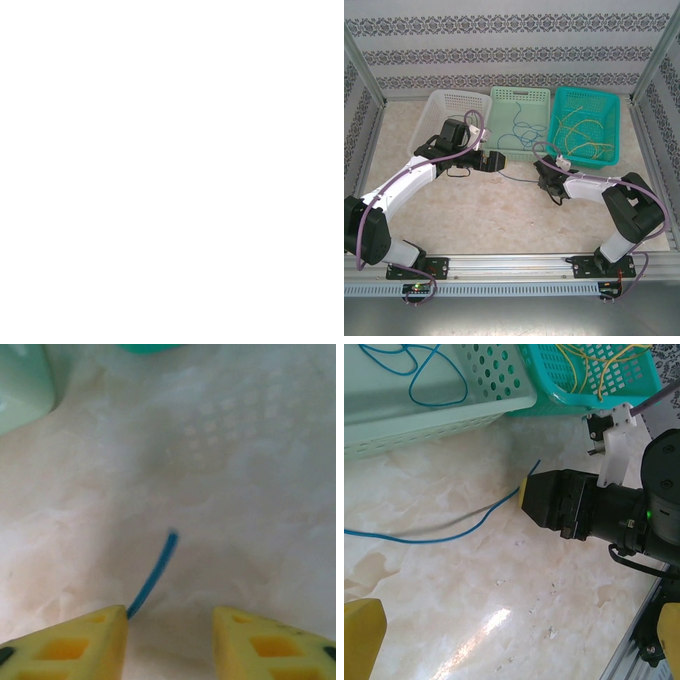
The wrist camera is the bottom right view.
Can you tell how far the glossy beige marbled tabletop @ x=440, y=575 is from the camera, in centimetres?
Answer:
~26.3 cm
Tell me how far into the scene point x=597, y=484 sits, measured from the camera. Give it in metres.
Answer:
~0.258 m
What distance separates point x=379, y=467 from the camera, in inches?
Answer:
~9.8 in
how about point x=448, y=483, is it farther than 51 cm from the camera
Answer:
no
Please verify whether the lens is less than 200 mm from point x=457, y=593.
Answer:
no
